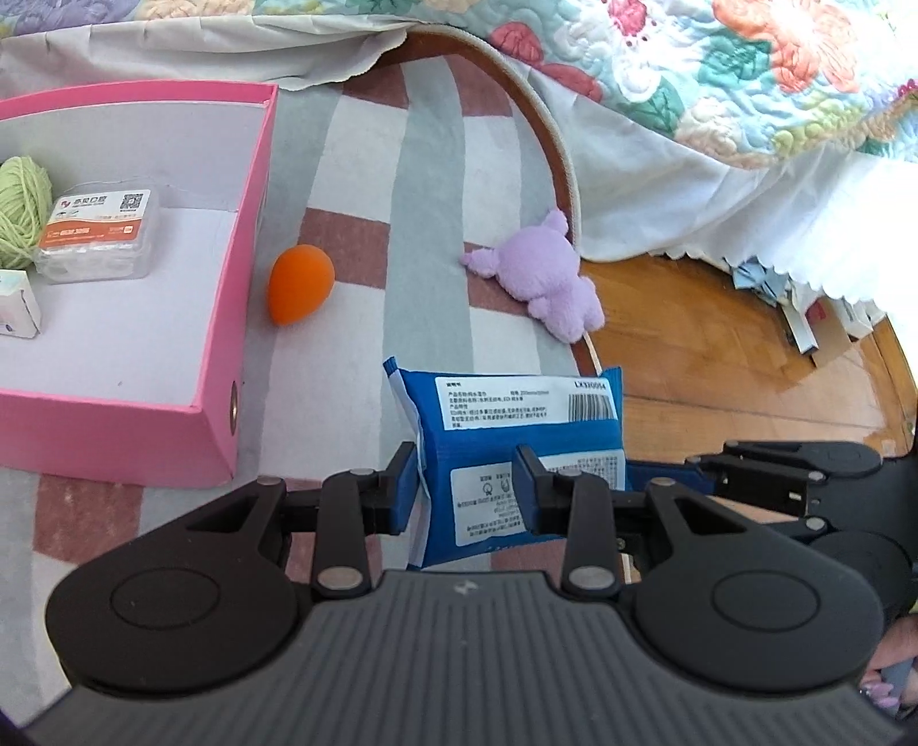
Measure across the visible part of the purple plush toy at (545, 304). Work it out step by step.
Actual span ≈ 9.2 cm
Edge pixels: (511, 237), (564, 341)
Span in the image = √((564 − 511)² + (341 − 237)²) = 117 px
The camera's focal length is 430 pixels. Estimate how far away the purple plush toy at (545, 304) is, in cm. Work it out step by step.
Depth = focal length × actual span / span in the image = 430 × 9.2 / 117 = 33.8 cm
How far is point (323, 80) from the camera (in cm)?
31.8
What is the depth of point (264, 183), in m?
0.223
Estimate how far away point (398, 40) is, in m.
0.299
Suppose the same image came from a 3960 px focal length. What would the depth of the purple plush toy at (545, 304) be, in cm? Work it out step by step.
Depth = focal length × actual span / span in the image = 3960 × 9.2 / 117 = 311.4 cm
